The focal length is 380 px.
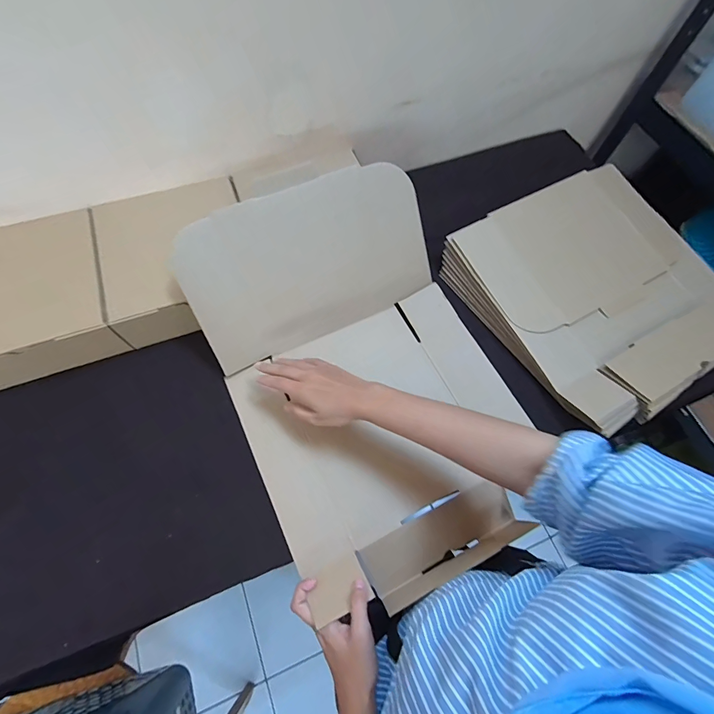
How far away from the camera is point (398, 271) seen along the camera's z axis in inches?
22.61

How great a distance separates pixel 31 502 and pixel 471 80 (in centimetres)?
90.7

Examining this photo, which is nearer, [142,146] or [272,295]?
[272,295]

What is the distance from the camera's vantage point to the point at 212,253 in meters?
0.475

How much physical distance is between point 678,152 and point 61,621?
1.183m

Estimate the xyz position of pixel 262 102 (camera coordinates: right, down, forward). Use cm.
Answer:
(-16.8, -45.2, 66.7)

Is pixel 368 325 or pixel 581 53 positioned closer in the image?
pixel 368 325

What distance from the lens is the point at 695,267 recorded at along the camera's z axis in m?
0.584

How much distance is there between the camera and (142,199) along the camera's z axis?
0.569 meters

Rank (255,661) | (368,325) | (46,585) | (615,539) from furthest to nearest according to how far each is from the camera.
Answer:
(255,661) → (368,325) → (46,585) → (615,539)

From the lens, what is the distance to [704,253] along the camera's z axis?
31.46 inches

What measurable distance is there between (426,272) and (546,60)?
1.485ft

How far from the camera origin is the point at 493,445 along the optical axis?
0.341 m

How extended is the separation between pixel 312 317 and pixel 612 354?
0.436m

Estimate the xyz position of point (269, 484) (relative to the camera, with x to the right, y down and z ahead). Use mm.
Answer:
(-110, 161, 475)

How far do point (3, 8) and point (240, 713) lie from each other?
1.466m

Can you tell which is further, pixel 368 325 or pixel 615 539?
pixel 368 325

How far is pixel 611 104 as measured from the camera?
2.443 feet

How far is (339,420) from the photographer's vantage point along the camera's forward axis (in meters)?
0.420

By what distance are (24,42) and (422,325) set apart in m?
0.696

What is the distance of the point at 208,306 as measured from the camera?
49.0 centimetres

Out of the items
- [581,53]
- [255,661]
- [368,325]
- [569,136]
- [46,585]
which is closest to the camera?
[46,585]

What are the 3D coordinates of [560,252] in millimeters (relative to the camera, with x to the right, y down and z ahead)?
(318, -163, 588)
